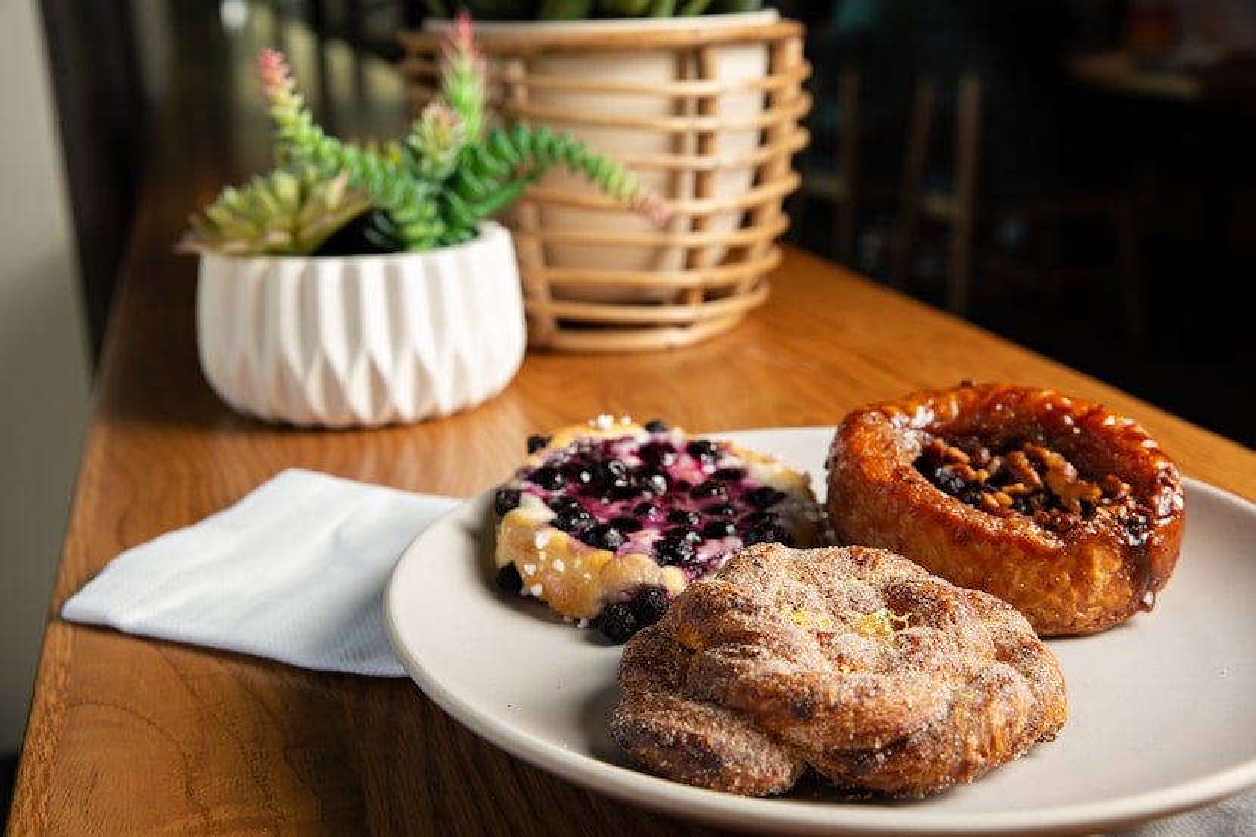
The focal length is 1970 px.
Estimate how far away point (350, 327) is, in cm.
72.2
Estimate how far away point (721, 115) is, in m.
0.802
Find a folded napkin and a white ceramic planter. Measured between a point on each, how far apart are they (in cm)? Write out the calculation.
Folded napkin: pixel (273, 575), depth: about 61.2 cm
White ceramic planter: pixel (360, 332), depth: about 72.2 cm
Difference in the image plane: about 8.1 cm
Depth difference = 72.2 - 61.2 = 11.0 cm
Distance = sqrt(difference in the image plane^2 + depth difference^2) = sqrt(8.1^2 + 11.0^2) = 13.7 cm
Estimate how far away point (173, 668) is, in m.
0.569
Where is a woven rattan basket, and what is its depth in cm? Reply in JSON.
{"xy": [671, 155], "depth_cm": 79.6}
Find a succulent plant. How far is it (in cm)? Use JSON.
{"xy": [397, 173], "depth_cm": 72.2}
